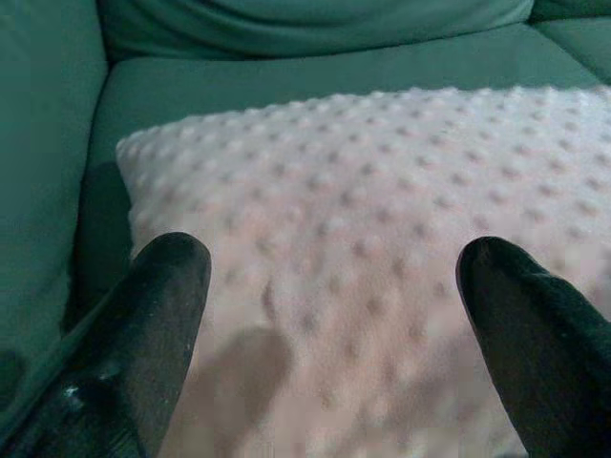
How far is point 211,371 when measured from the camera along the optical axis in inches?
5.57

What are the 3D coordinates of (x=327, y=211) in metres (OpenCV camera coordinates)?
(0.008, -0.009, 0.168)

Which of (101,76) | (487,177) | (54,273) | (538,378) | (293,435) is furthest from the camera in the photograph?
(101,76)

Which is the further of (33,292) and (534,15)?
(534,15)

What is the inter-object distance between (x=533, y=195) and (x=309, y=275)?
0.114m

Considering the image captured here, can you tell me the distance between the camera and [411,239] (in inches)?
6.19

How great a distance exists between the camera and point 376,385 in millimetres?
140

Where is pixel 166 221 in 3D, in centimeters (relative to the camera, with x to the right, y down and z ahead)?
(-6.6, -0.5, 17.9)

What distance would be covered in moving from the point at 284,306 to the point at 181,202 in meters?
0.075

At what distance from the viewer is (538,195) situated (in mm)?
181

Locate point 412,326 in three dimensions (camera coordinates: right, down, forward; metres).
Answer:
(0.039, 0.035, 0.144)

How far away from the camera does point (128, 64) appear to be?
14.56 inches

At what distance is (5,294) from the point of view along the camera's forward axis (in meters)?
0.198

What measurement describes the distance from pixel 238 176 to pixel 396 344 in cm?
10.6

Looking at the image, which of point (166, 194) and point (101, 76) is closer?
point (166, 194)

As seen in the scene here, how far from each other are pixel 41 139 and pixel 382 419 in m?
0.271

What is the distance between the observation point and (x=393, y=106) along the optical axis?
224 millimetres

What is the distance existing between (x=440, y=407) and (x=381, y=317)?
3.9 cm

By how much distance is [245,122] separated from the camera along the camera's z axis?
22.2cm

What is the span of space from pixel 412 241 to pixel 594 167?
0.121 meters

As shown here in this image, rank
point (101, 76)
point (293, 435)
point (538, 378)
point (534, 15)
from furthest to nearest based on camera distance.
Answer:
point (534, 15), point (101, 76), point (293, 435), point (538, 378)

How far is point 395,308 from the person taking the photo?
0.146 metres

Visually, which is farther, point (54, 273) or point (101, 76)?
point (101, 76)
